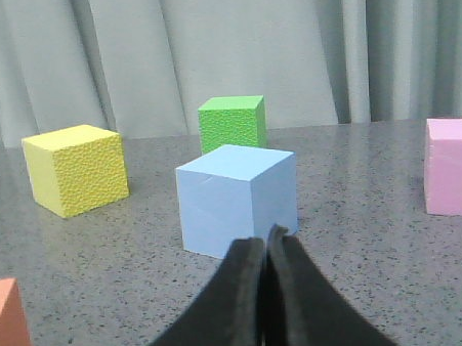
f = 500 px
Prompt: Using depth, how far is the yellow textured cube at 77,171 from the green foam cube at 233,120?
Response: 160 mm

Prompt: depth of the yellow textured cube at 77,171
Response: 415 mm

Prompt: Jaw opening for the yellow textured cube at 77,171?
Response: 82 mm

